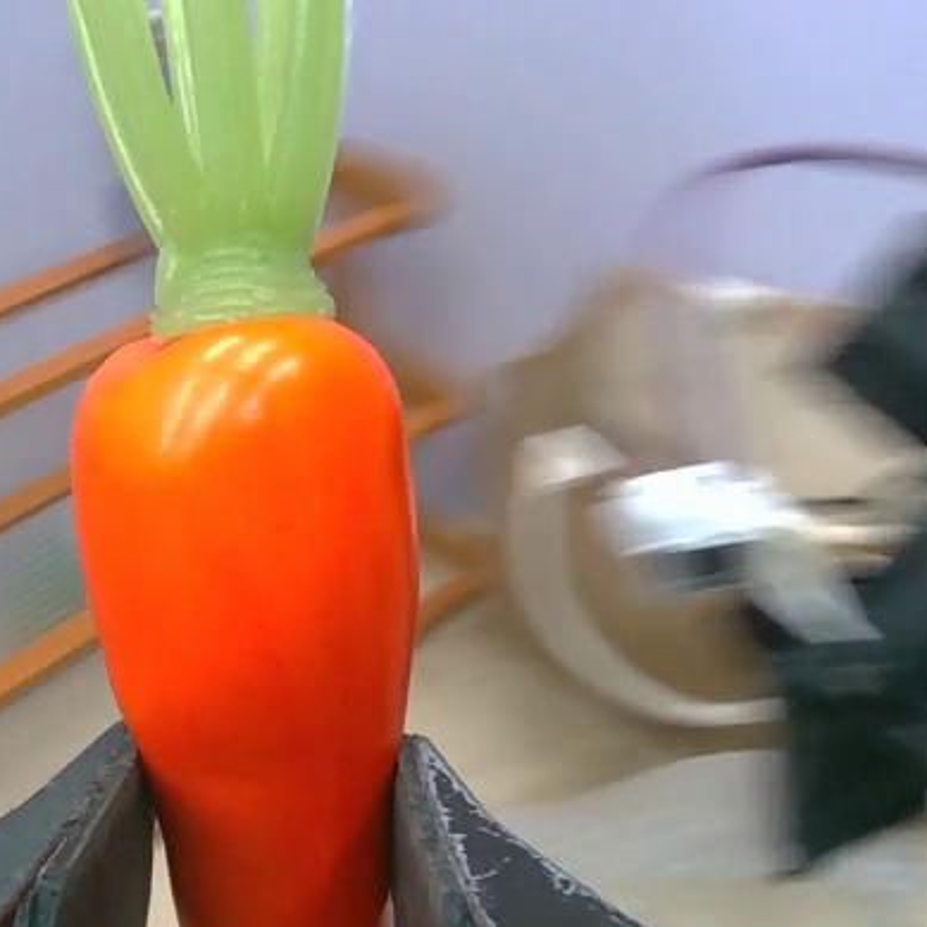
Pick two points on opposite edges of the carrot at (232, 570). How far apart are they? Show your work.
True size ≈ 3.8 cm
Opposite edges: (86, 580), (414, 558)
Size in the image = √((414 − 86)² + (580 − 558)²) = 329 px
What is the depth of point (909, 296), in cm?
33.3
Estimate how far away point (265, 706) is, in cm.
11.5
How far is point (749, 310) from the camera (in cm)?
64.0
